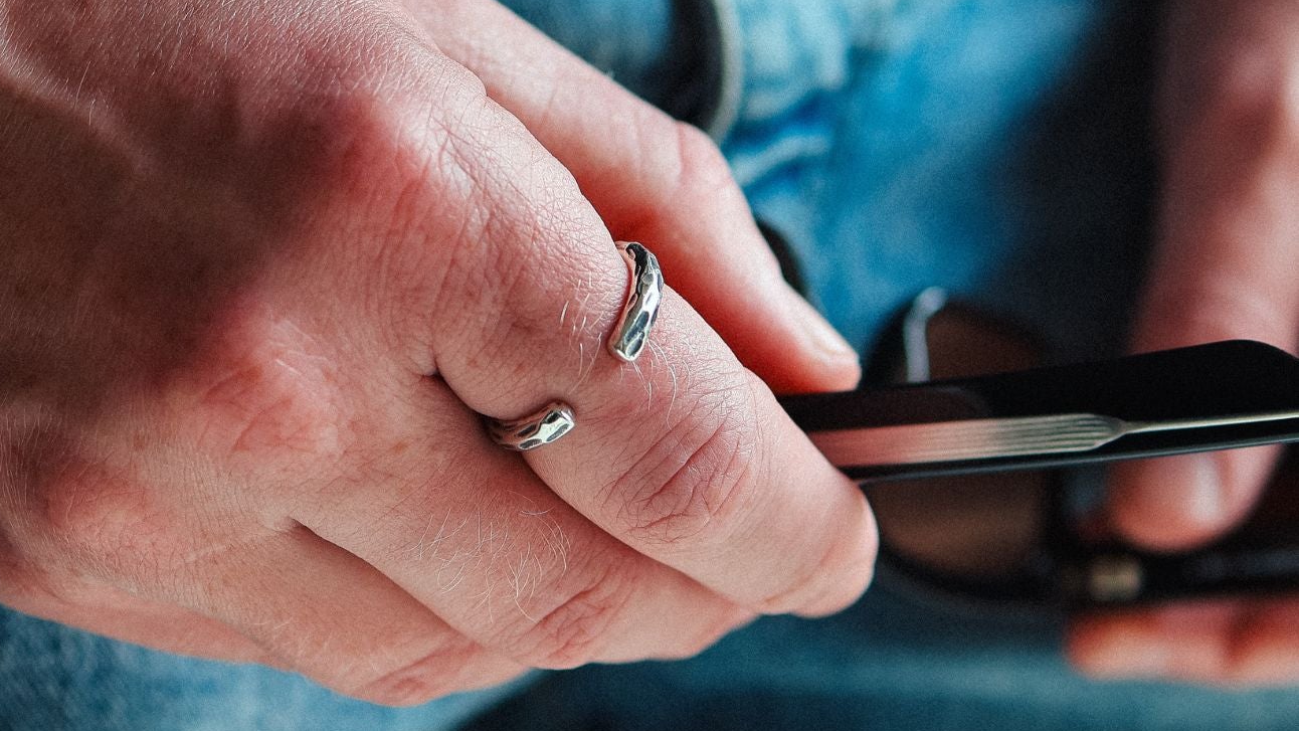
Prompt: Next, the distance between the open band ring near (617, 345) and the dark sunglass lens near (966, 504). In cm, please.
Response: Around 13 centimetres.

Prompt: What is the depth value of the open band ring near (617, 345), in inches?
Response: Around 8 inches.

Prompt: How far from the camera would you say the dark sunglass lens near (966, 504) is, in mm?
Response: Around 315 millimetres.

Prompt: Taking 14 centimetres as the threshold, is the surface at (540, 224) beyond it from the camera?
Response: Yes.

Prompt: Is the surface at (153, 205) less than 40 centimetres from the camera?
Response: Yes.

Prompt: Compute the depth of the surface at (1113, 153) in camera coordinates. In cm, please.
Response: Around 34 centimetres.

